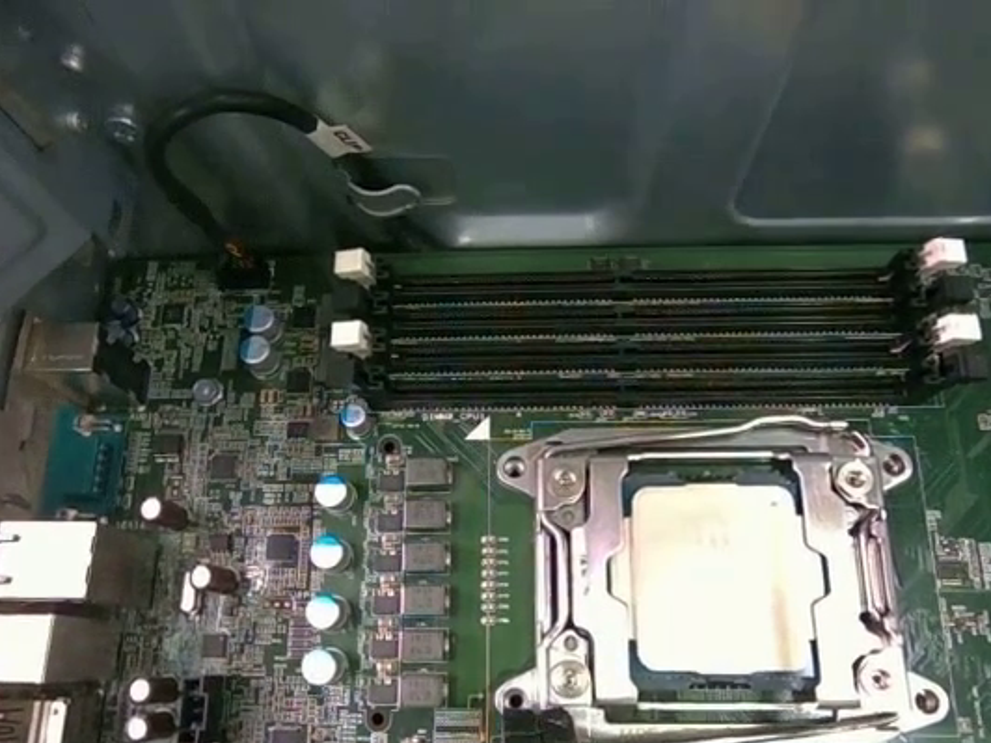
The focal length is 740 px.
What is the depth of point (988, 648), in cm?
17.0
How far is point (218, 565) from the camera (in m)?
0.183
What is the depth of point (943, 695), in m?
0.166
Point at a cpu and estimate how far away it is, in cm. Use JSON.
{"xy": [721, 570], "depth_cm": 17.0}
